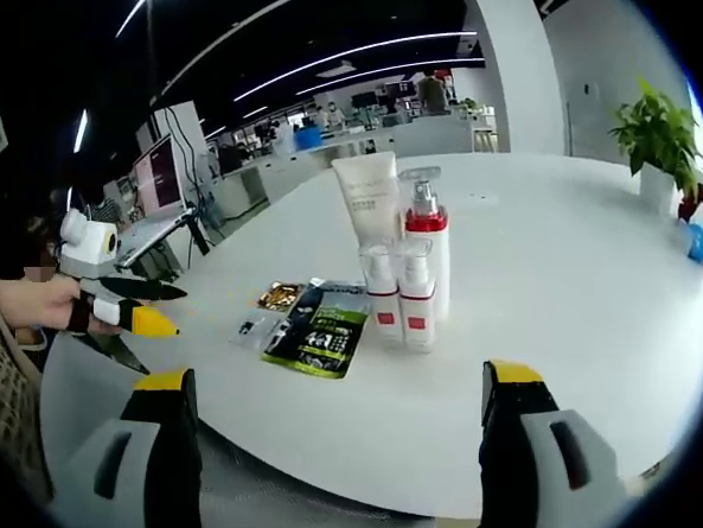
From the viewpoint of this photo, the red-collared pump bottle at (426, 245) is 0.188 m away.
From the gold sachet at (279, 296) to the green-and-black sachet at (317, 332) it is 0.123 m.
Between the green-and-black sachet at (317, 332) and the gold sachet at (279, 296), the one more in the foreground is the green-and-black sachet.
